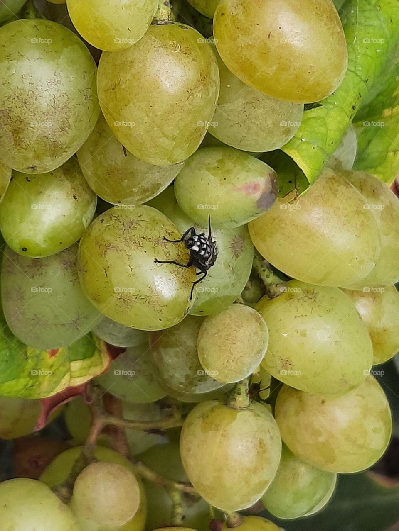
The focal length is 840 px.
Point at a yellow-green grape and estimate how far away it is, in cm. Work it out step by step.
Position in the image: (160, 93)
Opposite edges: (146, 162), (175, 24)
Apparent span = √((175 - 146)² + (162 - 24)²) = 141 px
Physical span ≈ 2.3 cm
Distance from the camera = focal length · physical span / apparent span = 840 · 2.3 / 141 = 13.7 cm
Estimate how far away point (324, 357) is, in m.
0.171
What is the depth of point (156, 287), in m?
0.149
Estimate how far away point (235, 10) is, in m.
0.137
